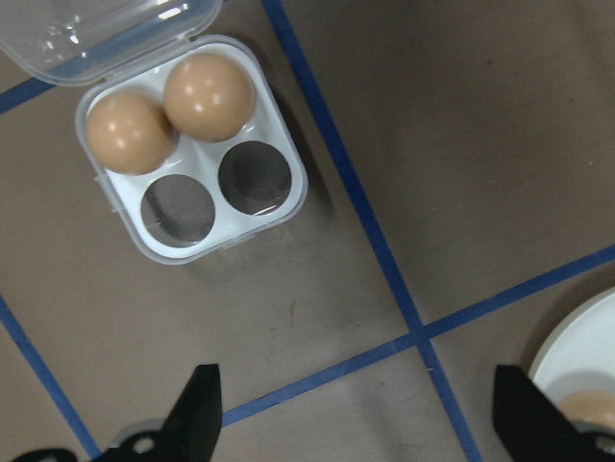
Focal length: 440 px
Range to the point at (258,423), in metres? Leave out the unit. 0.308
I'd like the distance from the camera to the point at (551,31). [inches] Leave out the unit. 10.2
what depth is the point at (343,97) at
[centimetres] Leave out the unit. 26.5
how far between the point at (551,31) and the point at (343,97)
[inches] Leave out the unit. 5.0
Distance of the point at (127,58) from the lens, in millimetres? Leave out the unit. 257
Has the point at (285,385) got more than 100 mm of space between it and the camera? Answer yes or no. Yes
